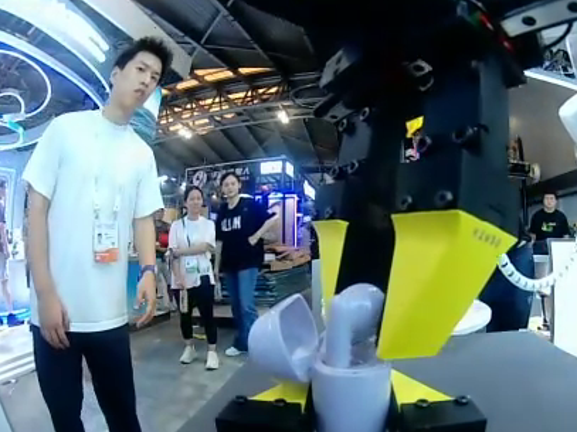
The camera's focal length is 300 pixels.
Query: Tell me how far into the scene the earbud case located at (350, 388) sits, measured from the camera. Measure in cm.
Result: 6.7
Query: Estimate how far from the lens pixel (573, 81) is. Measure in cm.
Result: 225.0
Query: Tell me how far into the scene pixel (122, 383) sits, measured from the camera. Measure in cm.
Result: 66.8
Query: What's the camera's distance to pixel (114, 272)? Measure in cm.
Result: 67.4
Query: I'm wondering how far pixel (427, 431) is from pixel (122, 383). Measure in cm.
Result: 90.7
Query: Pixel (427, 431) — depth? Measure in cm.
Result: 5.3
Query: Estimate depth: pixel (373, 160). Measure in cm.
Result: 10.2
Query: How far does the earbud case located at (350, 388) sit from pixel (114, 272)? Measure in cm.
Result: 77.5
